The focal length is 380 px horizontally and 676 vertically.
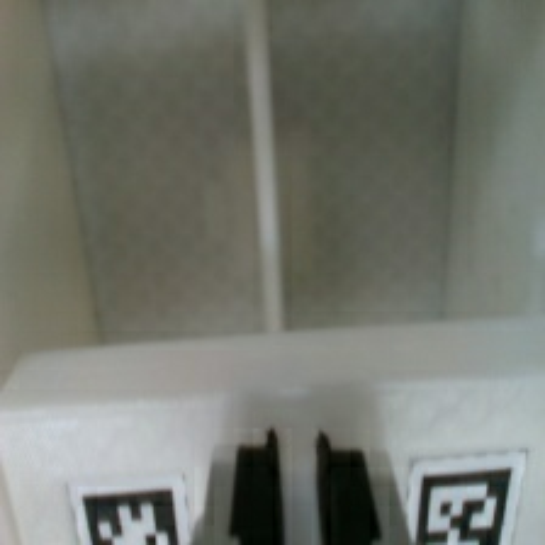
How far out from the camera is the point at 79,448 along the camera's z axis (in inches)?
2.79

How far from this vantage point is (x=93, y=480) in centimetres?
7.2

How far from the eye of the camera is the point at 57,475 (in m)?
0.072

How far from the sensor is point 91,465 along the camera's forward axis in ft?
0.235

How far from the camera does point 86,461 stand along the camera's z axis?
0.071 metres

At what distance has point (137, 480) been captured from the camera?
7.2 cm
